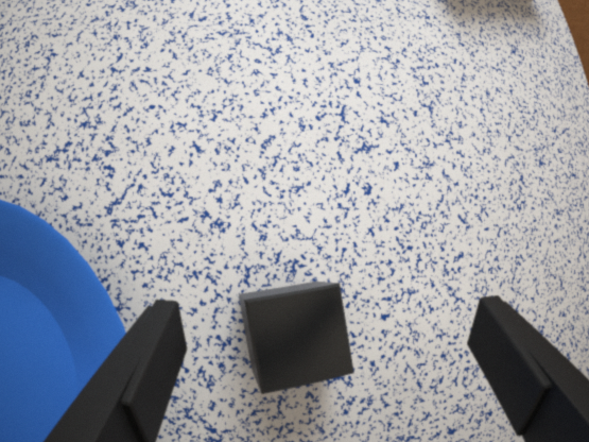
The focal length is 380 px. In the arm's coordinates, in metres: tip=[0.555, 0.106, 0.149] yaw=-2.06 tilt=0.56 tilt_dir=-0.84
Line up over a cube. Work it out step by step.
Cube: at (296, 335)
Going straight down, the gripper lands at: (290, 309)
Error right in the image ≈ 0.003 m
Error up in the image ≈ -0.011 m
Image right, in the arm's axes = (cos(yaw), sin(yaw)) = (cos(-2.06), sin(-2.06)) = (-0.470, -0.883)
Image up, in the arm's axes = (-sin(yaw), cos(yaw)) = (0.883, -0.470)
Move = error right × image right + error up × image up = 0.003 × (-0.470, -0.883) + (-0.011) × (0.883, -0.470) = (-0.011, 0.003) m
Target = tip + move = (0.555, 0.106) + (-0.011, 0.003) = (0.544, 0.109) m
Length of the move = √((-0.011)² + 0.003²) = 0.011 m
Lined up before the move (within 0.02 m)? 0.011 < 0.02, so yes
